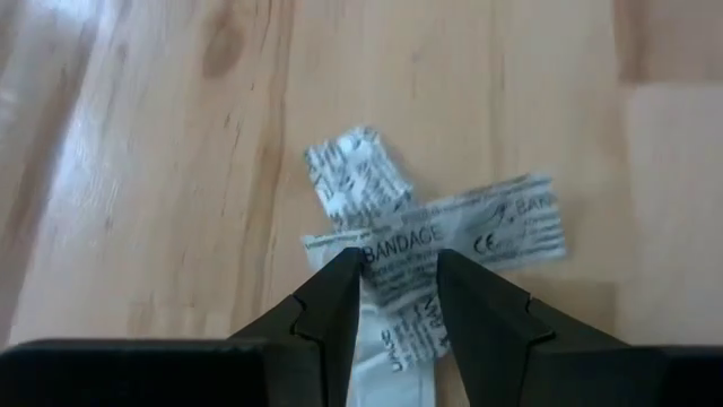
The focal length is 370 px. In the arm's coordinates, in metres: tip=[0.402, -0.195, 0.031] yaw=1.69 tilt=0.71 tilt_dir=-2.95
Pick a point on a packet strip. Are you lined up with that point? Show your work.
Packet strip: at (394, 328)
Where the gripper would land if it went straight down: (397, 270)
Offset right in the image ≈ -0.001 m
Offset up in the image ≈ -0.016 m
Image right, in the arm's axes = (cos(yaw), sin(yaw)) = (cos(1.69), sin(1.69)) = (-0.119, 0.993)
Image up, in the arm's axes = (-sin(yaw), cos(yaw)) = (-0.993, -0.119)
Move = offset right × image right + offset up × image up = -0.001 × (-0.119, 0.993) + (-0.016) × (-0.993, -0.119) = (0.016, 0.001) m
New position = tip + move = (0.402, -0.195) + (0.016, 0.001) = (0.418, -0.194) m
Length of the move = √(0.016² + 0.001²) = 0.016 m
Lined up (within 0.02 m)? 0.016 < 0.02, so yes
